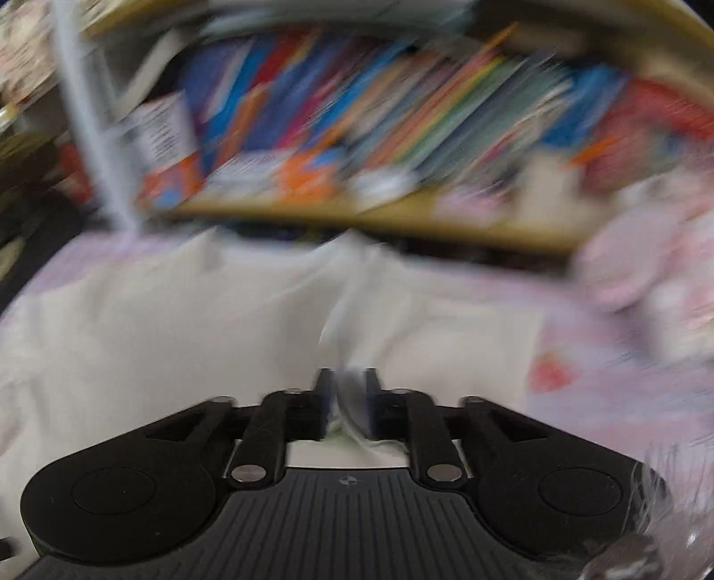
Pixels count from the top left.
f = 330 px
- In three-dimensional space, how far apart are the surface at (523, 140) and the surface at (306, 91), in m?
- 0.243 metres.
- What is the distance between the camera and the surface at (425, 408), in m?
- 0.085 metres.
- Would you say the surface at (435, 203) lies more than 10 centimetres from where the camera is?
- Yes.
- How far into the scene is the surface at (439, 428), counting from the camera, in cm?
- 7.4 centimetres.
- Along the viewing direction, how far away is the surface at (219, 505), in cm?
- 4.7 centimetres.
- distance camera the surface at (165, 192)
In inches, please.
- 15.0 inches.
